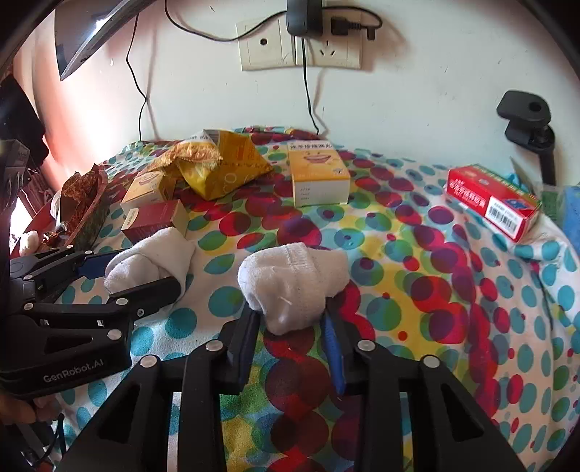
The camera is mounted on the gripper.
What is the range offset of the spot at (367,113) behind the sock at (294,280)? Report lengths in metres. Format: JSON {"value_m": 0.141}
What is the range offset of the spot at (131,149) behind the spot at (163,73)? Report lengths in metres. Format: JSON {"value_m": 0.100}
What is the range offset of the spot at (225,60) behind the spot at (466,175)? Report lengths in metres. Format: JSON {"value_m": 0.064}
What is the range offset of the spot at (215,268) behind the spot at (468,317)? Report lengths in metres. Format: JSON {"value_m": 0.052}
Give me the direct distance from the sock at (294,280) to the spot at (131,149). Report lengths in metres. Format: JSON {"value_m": 0.506}
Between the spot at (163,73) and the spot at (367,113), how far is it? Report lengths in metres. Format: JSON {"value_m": 0.377}
